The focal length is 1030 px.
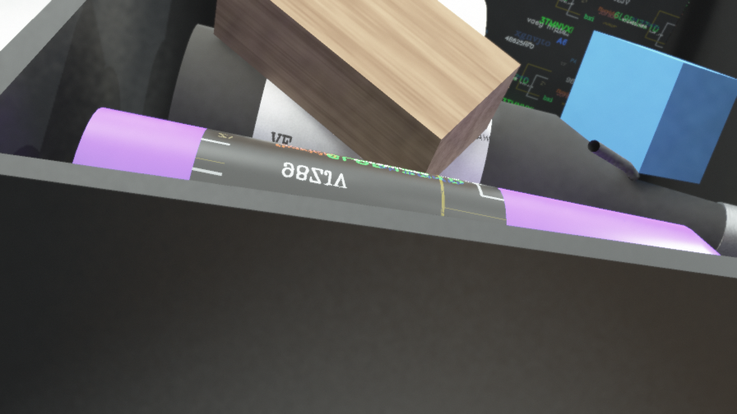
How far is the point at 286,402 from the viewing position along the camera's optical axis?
1.084 ft

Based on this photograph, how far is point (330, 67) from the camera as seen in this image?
444 millimetres

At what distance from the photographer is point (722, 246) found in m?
0.528

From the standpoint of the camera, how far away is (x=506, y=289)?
0.308 m

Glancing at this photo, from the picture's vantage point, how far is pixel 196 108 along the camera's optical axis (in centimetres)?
47.8

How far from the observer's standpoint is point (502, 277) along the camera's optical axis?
306mm

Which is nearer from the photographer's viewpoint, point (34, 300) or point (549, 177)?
point (34, 300)

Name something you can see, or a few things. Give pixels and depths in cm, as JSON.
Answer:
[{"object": "block", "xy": [650, 107], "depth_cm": 50.9}]

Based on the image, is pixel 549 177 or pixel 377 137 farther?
pixel 549 177

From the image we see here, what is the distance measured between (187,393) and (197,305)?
3.4 cm

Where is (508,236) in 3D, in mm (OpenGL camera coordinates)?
(42, -9, -306)

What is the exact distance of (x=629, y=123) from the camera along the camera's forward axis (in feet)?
1.697

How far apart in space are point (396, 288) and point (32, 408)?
0.127 m

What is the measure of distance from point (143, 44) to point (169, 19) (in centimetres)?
7.6

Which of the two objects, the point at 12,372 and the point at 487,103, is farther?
the point at 487,103

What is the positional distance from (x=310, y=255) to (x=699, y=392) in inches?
5.16

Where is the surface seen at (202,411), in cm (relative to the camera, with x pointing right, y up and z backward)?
(-5.4, -6.6, -33.3)

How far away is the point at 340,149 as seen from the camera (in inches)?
19.10
